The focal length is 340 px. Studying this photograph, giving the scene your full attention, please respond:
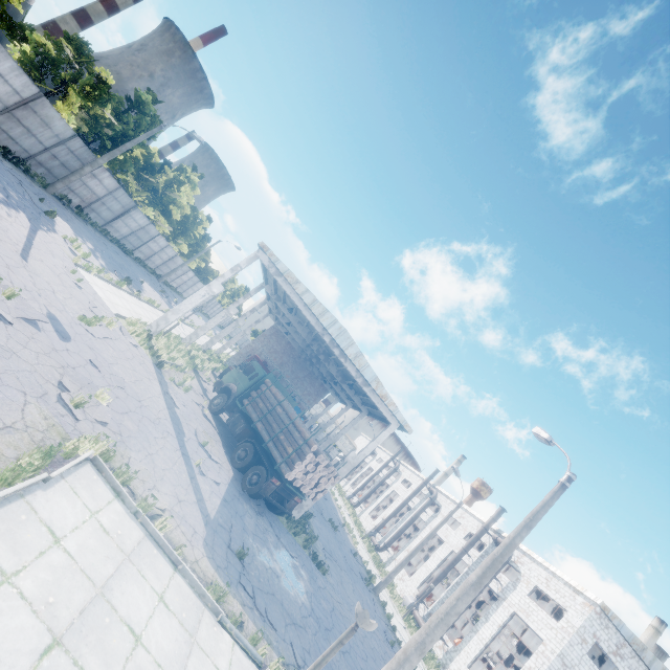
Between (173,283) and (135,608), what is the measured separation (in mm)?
47910

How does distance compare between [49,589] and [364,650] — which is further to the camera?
[364,650]

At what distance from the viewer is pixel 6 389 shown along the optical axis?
6543 millimetres

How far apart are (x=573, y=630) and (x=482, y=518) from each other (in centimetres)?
1268

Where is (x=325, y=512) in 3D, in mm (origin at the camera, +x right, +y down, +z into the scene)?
(-866, 15444, 29156)

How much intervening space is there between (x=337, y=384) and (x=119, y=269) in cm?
2048

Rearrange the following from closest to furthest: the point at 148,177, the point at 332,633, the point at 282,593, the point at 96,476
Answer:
the point at 96,476
the point at 282,593
the point at 332,633
the point at 148,177

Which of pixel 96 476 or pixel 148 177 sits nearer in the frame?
pixel 96 476

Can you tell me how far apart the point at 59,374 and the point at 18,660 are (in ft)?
20.9

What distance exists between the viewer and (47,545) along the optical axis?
5059 millimetres

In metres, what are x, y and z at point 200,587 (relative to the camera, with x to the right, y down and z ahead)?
(-2.92, 5.50, 7.28)

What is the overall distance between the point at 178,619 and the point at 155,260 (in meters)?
40.3

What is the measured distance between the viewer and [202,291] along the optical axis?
62.7 ft

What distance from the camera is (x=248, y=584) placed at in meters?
9.32

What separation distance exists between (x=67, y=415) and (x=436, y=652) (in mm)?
32810

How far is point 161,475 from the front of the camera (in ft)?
30.8

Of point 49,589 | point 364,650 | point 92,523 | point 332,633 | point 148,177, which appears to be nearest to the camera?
point 49,589

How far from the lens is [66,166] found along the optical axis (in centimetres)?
2212

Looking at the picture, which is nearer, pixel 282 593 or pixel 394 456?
pixel 282 593

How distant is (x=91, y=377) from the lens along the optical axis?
981 cm

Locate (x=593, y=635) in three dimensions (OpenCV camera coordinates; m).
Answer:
(16.67, 19.44, 21.64)

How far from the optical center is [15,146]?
19062 millimetres

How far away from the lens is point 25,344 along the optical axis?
26.6 ft
